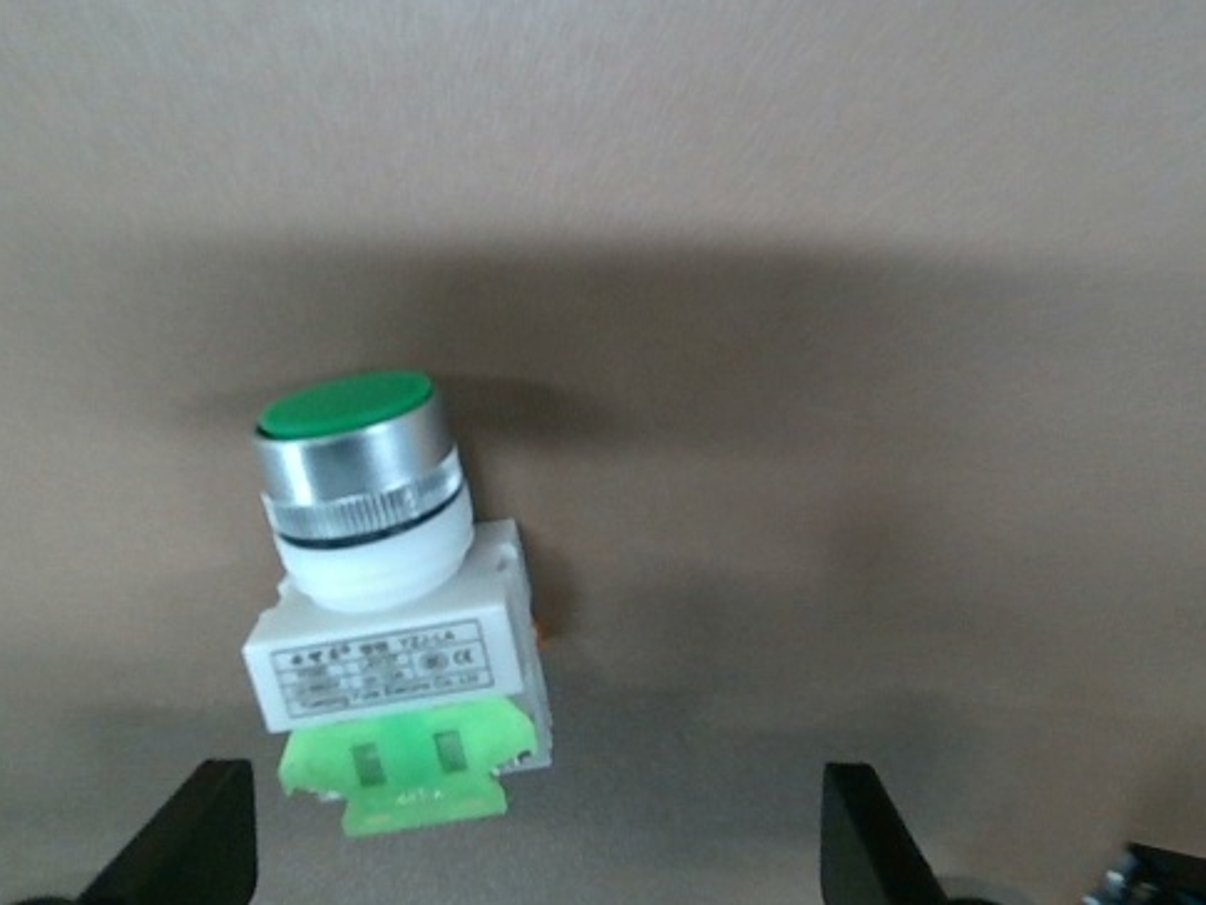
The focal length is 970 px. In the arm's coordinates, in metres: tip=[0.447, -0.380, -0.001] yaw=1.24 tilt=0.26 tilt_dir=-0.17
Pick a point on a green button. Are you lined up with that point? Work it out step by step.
Green button: at (364, 399)
Where the gripper would land: (541, 777)
Offset right in the image ~ -0.021 m
Offset up in the image ~ 0.073 m
Image right, in the arm's axes = (cos(yaw), sin(yaw)) = (cos(1.24), sin(1.24)) = (0.325, 0.946)
Image up, in the arm's axes = (-sin(yaw), cos(yaw)) = (-0.946, 0.325)
Move = offset right * image right + offset up * image up = -0.021 * (0.325, 0.946) + 0.073 * (-0.946, 0.325) = (-0.076, 0.004) m
New position = tip + move = (0.447, -0.380) + (-0.076, 0.004) = (0.371, -0.376) m
Length of the move = sqrt((-0.076)**2 + 0.004**2) = 0.076 m
Lined up (within 0.02 m)? 0.076 >= 0.02, so no
